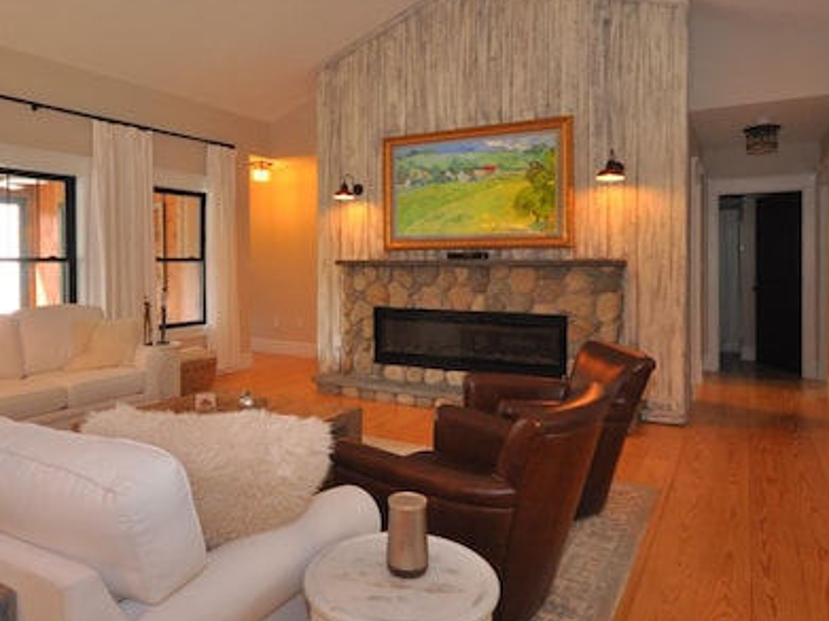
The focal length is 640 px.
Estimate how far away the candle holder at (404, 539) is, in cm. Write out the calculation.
Edge pixels: (407, 491), (407, 578)
Real span ≈ 18.6 cm
Span in the image = 578 - 491 = 87 px
Depth = focal length × real span / span in the image = 640 × 18.6 / 87 = 136.8 cm
